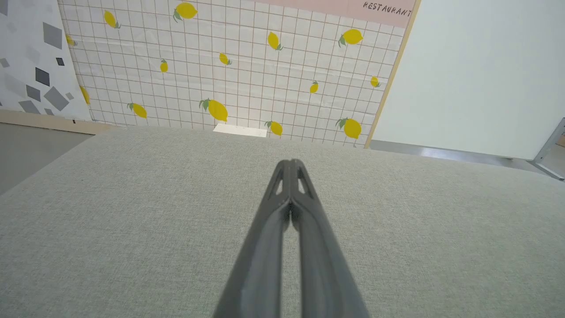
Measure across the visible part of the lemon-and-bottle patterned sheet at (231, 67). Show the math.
Real size ≈ 124.6 cm
Edge pixels: (71, 52), (387, 82)
Size in pixels = √((387 − 71)² + (82 − 52)²) = 317 px
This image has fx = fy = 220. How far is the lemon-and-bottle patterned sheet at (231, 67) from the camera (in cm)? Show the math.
Distance from the camera = focal length × real size ÷ size in pixels = 220 × 124.6 ÷ 317 = 86.5 cm
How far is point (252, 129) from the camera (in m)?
0.962
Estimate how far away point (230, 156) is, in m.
0.366
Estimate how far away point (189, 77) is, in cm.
86.3
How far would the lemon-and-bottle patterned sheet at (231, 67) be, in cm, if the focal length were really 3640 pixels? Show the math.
Distance from the camera = focal length × real size ÷ size in pixels = 3640 × 124.6 ÷ 317 = 1430.7 cm
